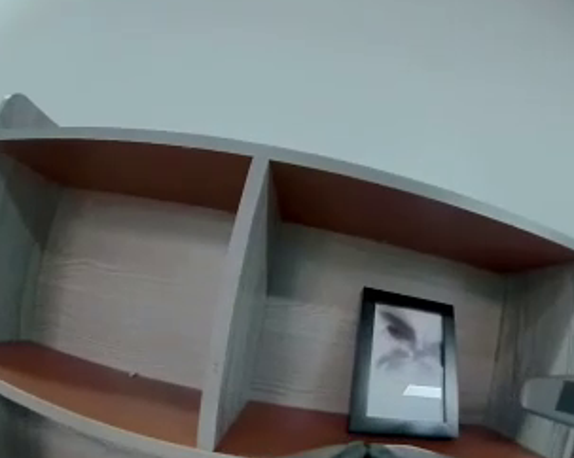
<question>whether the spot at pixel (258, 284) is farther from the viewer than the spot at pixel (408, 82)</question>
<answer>no</answer>
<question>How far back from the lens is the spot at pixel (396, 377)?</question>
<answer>23.5 cm</answer>
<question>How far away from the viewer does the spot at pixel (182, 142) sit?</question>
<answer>21.5 cm</answer>
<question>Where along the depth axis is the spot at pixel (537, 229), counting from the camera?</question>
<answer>18.4 cm</answer>
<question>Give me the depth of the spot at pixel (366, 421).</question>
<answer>20.8 cm</answer>
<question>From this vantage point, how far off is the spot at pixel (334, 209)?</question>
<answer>26.5 cm</answer>
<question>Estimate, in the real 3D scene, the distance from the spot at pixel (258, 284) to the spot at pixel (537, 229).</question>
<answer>24.7 cm</answer>
